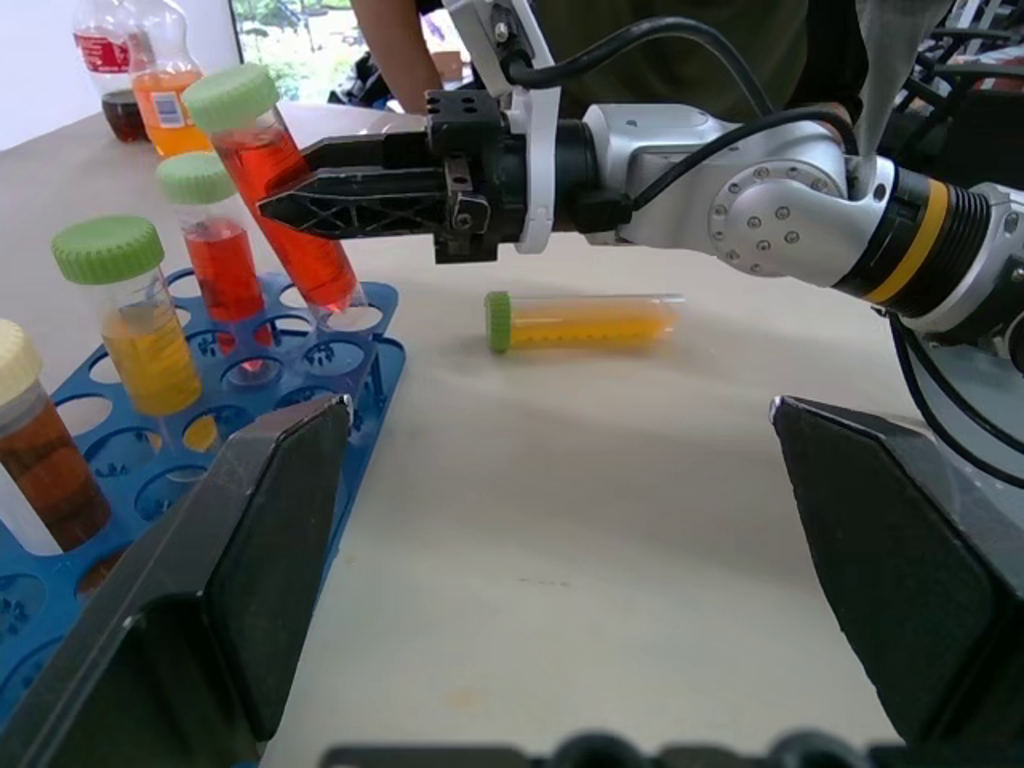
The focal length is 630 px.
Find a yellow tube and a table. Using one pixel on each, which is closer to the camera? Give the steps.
Yellow tube: pixel (580, 320), depth ≈ 37.6 cm
Table: pixel (640, 530), depth ≈ 28.1 cm
Depths: 28.1 < 37.6
Answer: table
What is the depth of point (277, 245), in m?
0.28
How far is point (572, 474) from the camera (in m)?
0.31
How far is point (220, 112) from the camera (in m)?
0.24
